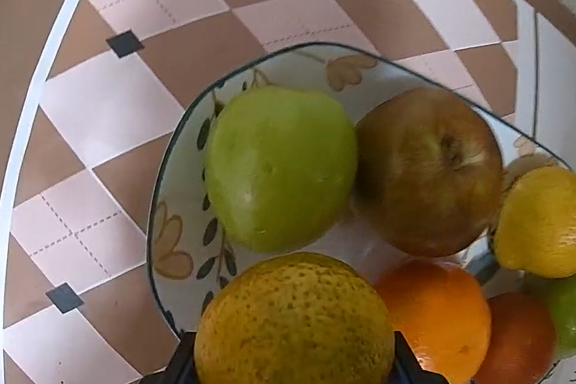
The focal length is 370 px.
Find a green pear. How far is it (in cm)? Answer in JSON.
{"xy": [279, 167], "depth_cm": 10.6}
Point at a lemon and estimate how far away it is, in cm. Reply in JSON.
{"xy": [551, 221], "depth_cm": 14.9}
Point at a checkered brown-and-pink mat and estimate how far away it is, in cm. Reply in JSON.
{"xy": [180, 11], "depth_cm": 14.7}
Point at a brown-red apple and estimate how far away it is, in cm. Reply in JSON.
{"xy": [430, 169], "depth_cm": 11.6}
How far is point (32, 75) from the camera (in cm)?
13.2
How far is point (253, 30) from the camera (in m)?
0.157
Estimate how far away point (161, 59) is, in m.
0.148
